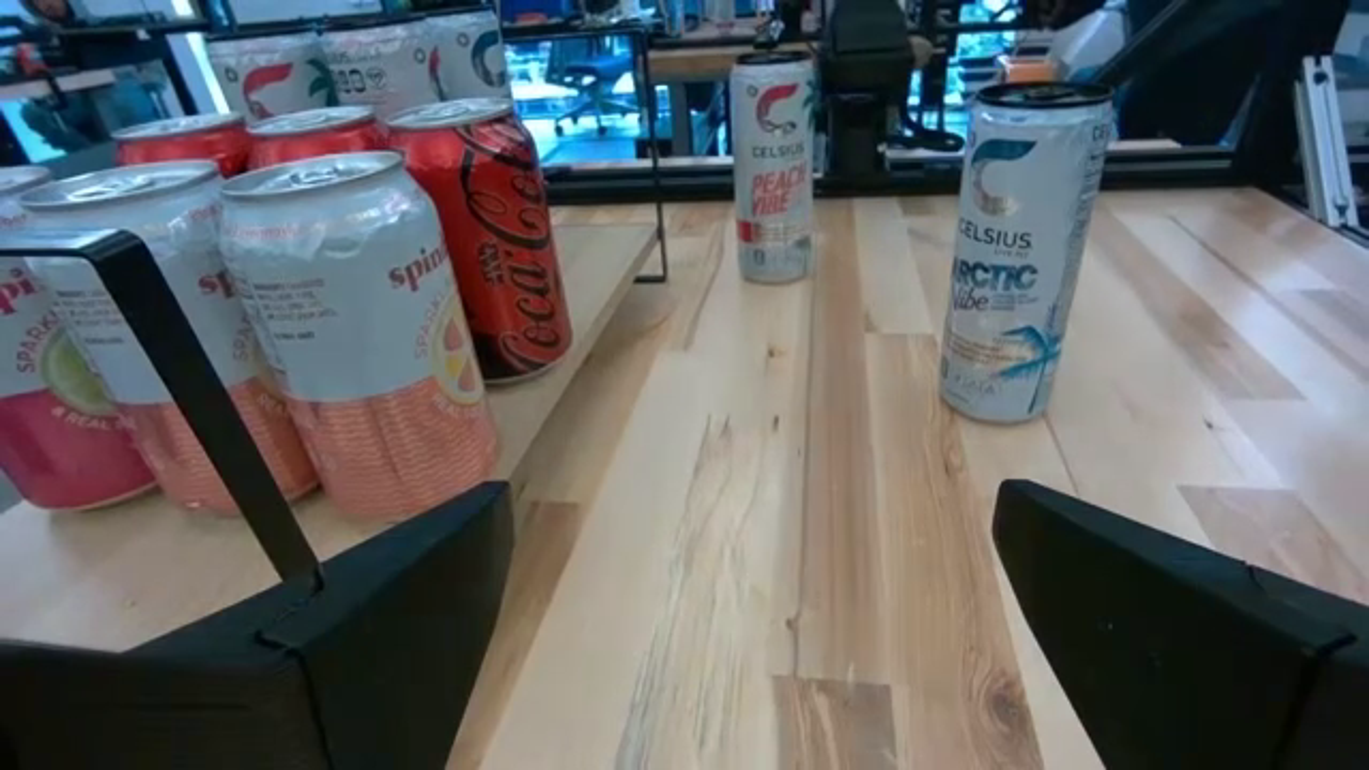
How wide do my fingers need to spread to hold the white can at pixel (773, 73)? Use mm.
54 millimeters
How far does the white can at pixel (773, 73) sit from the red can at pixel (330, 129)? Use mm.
292 millimeters
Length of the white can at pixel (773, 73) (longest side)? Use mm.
162 millimeters
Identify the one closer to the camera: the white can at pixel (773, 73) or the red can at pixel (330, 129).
the red can
